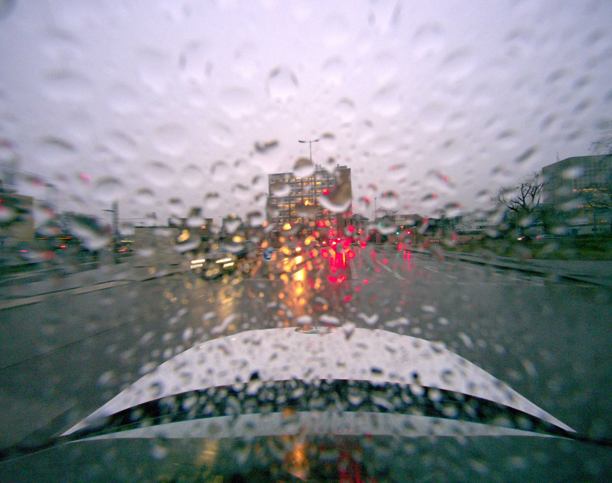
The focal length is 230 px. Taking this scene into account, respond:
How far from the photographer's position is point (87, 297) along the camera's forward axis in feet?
24.1

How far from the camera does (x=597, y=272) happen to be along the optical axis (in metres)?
8.72

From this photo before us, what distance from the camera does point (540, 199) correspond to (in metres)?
35.0

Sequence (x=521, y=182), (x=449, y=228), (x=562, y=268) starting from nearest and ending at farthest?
(x=562, y=268)
(x=521, y=182)
(x=449, y=228)

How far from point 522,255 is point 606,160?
20.3 meters

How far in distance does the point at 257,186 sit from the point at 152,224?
11191mm

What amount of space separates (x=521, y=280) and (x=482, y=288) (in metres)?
2.54

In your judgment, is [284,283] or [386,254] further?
[386,254]

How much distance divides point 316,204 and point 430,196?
2257cm

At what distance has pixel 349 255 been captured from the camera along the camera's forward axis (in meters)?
50.5

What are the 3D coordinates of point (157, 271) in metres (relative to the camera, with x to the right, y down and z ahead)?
(-11.11, 2.27, 16.60)

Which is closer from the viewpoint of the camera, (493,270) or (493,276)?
(493,276)

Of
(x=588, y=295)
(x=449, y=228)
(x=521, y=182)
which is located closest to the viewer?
(x=588, y=295)

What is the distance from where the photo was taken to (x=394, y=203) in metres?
40.8

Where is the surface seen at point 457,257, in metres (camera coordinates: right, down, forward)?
(11.04, 1.29, 17.17)

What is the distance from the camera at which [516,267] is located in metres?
11.2

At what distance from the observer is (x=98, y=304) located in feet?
20.5

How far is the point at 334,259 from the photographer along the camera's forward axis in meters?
51.2

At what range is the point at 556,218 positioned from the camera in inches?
2826

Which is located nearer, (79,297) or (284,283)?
(79,297)

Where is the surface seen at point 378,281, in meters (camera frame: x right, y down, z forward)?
(2.46, 1.48, 8.27)

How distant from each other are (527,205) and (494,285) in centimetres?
3934

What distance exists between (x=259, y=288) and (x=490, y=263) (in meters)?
13.0
